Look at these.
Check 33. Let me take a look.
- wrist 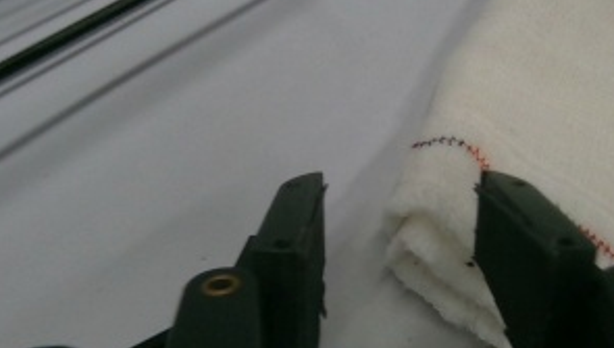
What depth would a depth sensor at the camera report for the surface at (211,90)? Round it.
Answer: 0.16 m
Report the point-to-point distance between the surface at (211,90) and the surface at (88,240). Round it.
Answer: 0.06 m
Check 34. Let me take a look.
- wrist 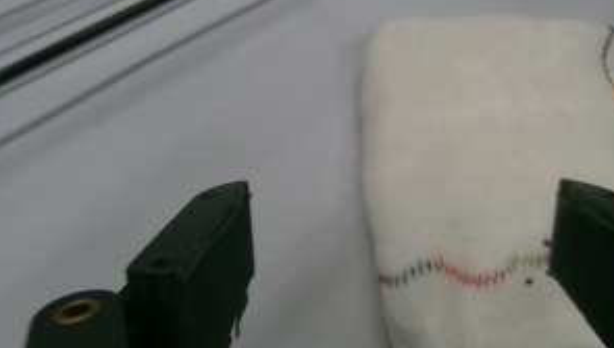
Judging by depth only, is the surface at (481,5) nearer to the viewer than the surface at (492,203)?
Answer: no
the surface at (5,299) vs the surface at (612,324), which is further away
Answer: the surface at (5,299)
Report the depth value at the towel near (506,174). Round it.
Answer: 0.16 m
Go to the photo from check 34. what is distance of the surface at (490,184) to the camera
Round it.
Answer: 0.15 m
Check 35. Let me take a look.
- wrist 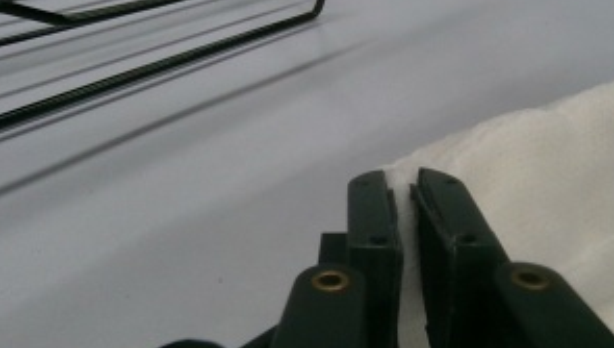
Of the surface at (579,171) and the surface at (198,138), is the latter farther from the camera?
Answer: yes
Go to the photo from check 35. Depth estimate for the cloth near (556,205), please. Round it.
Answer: 0.11 m
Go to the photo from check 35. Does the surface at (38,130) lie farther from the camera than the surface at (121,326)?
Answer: yes
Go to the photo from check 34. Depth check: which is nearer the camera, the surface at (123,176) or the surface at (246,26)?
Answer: the surface at (123,176)
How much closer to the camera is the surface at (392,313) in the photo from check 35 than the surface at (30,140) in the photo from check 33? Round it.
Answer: 0.07 m
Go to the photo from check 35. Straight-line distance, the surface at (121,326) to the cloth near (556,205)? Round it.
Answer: 0.12 m
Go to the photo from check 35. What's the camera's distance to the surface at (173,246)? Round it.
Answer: 0.15 m
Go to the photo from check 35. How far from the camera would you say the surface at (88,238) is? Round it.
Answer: 0.15 m
